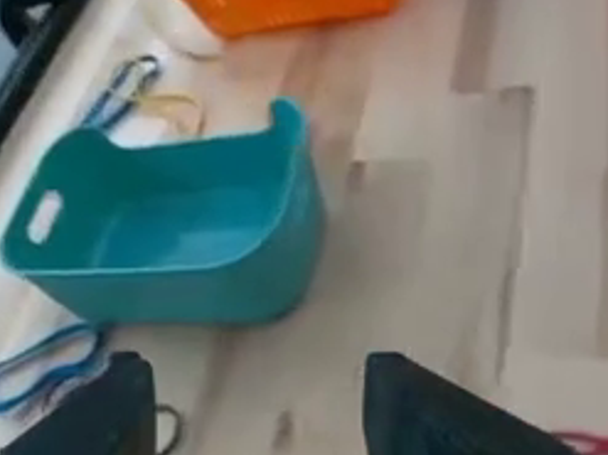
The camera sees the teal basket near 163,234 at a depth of 43.9 cm.
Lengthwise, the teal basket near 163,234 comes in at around 16.1 cm.
